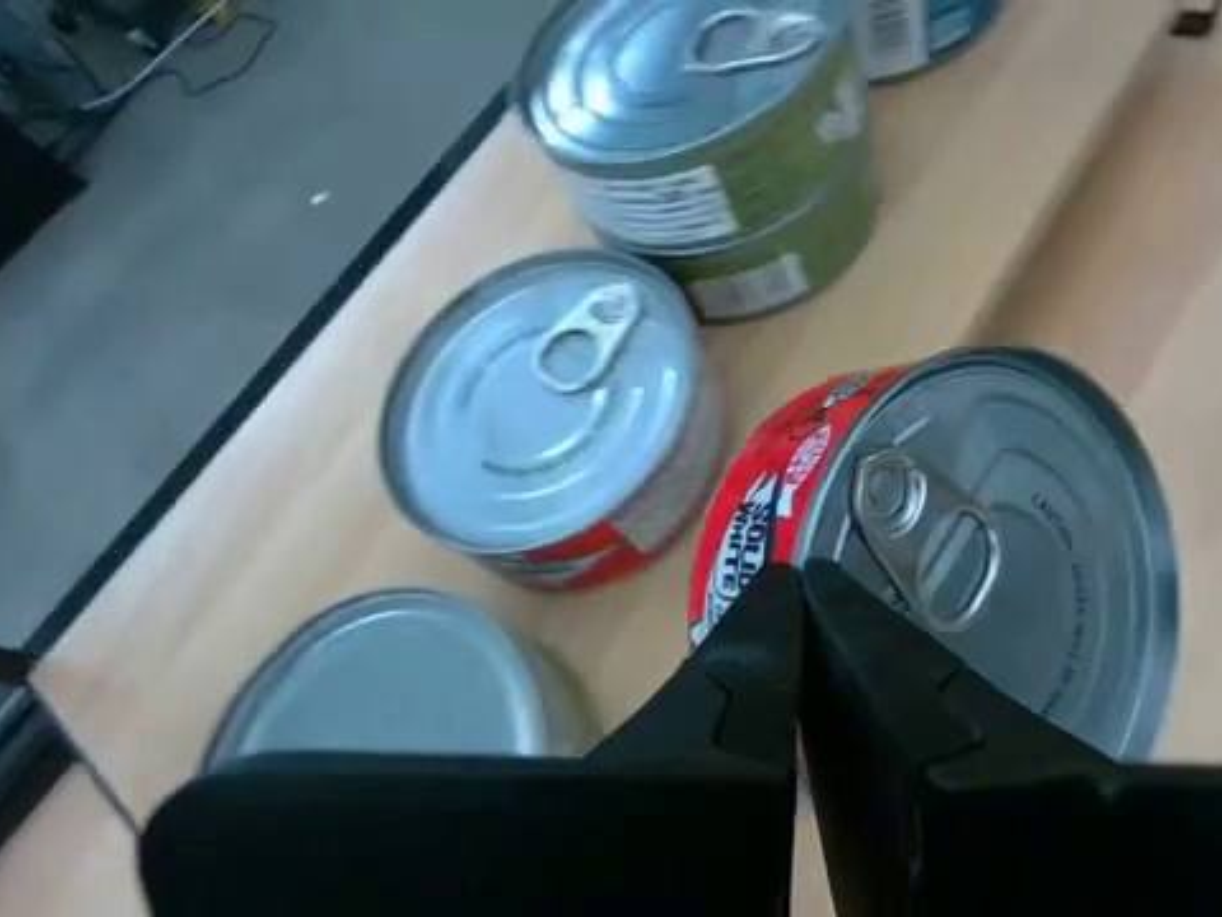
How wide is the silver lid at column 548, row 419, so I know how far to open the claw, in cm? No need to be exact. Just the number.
8
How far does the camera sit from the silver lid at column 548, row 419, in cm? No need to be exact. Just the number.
20
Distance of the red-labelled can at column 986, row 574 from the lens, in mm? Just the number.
131
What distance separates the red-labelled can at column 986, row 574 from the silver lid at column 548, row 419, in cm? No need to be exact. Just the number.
11
